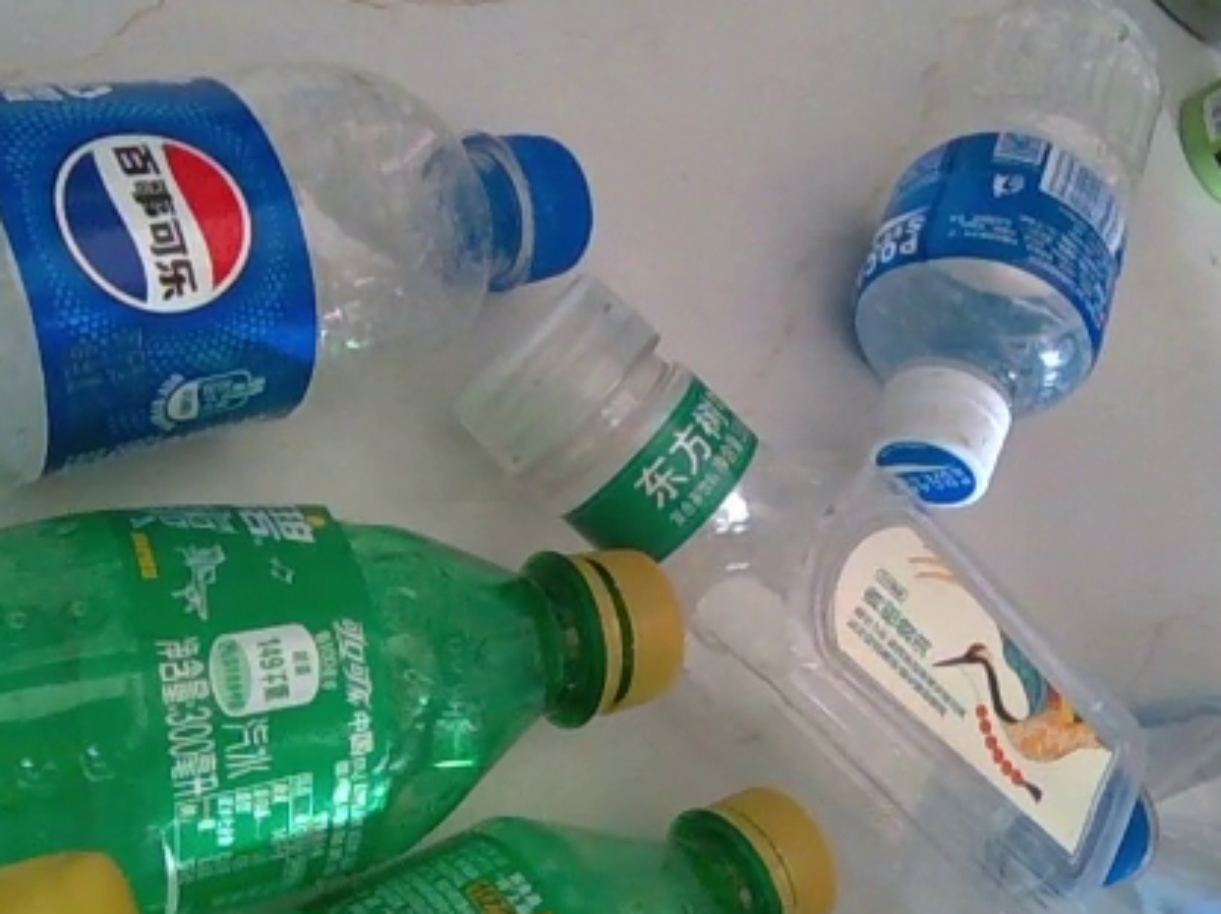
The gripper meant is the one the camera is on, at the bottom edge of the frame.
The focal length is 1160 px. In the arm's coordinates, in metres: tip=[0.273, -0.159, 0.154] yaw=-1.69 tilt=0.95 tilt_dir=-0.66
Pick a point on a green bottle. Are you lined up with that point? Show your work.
Green bottle: pixel (252, 700)
Going straight down, the gripper lands at: (322, 892)
Gap right in the picture ≈ -0.018 m
Gap up in the picture ≈ 0.024 m
Picture right, in the arm's axes = (cos(yaw), sin(yaw)) = (cos(-1.69), sin(-1.69)) = (-0.119, -0.993)
Picture up, in the arm's axes = (-sin(yaw), cos(yaw)) = (0.993, -0.119)
Move = gap right · picture right + gap up · picture up = -0.018 · (-0.119, -0.993) + 0.024 · (0.993, -0.119) = (0.026, 0.015) m
New position = tip + move = (0.273, -0.159) + (0.026, 0.015) = (0.299, -0.144) m
Distance to move = √(0.026² + 0.015²) = 0.030 m
Lined up (within 0.02 m)? 0.030 ≥ 0.02, so no
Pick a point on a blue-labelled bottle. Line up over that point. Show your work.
Blue-labelled bottle: pixel (992, 272)
Going straight down, the gripper lands at: (322, 892)
Gap right in the picture ≈ 0.139 m
Gap up in the picture ≈ 0.135 m
Picture right, in the arm's axes = (cos(yaw), sin(yaw)) = (cos(-1.69), sin(-1.69)) = (-0.119, -0.993)
Picture up, in the arm's axes = (-sin(yaw), cos(yaw)) = (0.993, -0.119)
Move = gap right · picture right + gap up · picture up = 0.139 · (-0.119, -0.993) + 0.135 · (0.993, -0.119) = (0.118, -0.154) m
New position = tip + move = (0.273, -0.159) + (0.118, -0.154) = (0.391, -0.313) m
Distance to move = √(0.118² + (-0.154)²) = 0.194 m
Already lined up (within 0.02 m)? 0.194 ≥ 0.02, so no
